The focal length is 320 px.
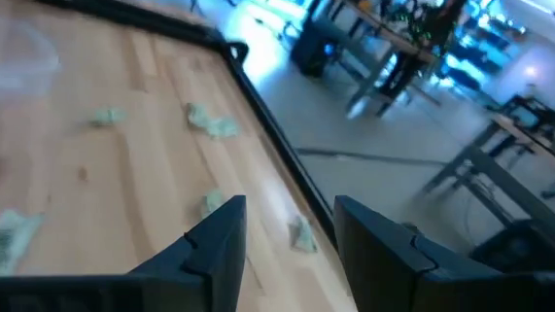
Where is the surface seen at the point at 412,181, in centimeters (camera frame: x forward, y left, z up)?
(292.3, -123.5, -23.2)

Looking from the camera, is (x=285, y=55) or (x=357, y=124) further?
(x=285, y=55)

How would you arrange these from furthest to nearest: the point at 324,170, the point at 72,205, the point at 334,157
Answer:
the point at 334,157, the point at 324,170, the point at 72,205

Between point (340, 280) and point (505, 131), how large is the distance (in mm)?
3001

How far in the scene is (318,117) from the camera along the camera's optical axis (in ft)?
10.12

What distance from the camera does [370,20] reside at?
3.23m

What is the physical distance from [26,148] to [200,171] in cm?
17.6

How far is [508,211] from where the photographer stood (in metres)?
2.59

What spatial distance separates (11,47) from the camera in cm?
38.0

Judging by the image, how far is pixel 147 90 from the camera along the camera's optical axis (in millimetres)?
455

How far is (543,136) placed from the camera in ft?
8.78

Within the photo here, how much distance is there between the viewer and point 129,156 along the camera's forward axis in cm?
34.9

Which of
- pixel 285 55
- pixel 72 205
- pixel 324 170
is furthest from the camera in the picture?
pixel 285 55

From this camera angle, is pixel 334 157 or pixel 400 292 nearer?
pixel 400 292

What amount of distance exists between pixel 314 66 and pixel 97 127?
3651mm

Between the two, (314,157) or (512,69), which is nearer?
(314,157)

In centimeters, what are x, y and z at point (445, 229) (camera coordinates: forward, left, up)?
(254.4, -134.1, -59.0)

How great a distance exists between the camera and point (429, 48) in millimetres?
3639

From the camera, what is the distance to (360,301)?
8.7 cm

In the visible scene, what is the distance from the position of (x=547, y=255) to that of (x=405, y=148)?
1928mm

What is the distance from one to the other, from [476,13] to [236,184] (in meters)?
5.05

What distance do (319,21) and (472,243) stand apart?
8.948 ft

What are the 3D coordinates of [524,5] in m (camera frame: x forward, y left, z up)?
(4.048, -3.102, 1.892)
